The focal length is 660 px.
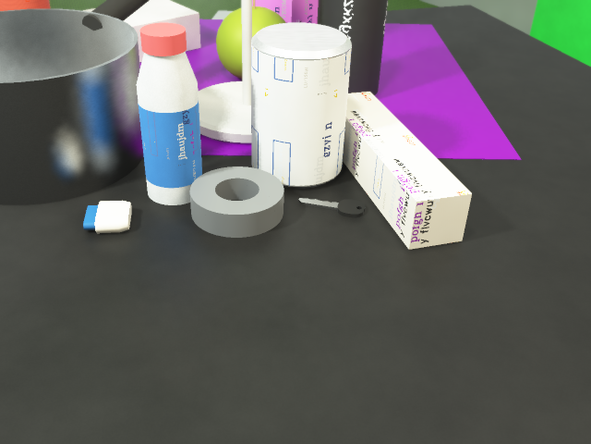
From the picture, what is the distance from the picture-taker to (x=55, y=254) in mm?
438

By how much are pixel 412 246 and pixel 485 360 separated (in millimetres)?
106

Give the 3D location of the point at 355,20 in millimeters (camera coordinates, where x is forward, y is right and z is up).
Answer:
(610, 56, 185)

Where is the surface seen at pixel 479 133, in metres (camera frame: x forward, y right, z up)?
(0.612, 0.170, 0.082)

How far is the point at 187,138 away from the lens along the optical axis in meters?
0.469

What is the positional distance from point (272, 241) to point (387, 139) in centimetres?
12.4

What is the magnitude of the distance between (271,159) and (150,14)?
336 millimetres

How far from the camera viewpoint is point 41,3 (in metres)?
0.657

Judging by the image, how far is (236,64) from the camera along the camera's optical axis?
2.186 feet

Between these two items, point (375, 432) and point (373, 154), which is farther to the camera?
point (373, 154)

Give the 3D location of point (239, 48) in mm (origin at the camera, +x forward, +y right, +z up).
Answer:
(655, -55, 171)

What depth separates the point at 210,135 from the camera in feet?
1.901

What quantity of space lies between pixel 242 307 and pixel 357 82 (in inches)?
12.64

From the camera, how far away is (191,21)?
2.480 ft

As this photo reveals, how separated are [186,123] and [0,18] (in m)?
0.225

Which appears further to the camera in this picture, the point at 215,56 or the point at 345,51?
the point at 215,56

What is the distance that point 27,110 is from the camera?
0.446 metres

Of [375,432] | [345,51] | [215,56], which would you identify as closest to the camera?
[375,432]

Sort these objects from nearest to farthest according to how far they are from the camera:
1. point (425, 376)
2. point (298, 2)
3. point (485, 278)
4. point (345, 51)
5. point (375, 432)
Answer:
point (375, 432) → point (425, 376) → point (485, 278) → point (345, 51) → point (298, 2)

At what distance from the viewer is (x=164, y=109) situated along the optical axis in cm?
45.1

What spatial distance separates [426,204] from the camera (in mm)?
436

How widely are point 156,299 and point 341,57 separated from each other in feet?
0.693
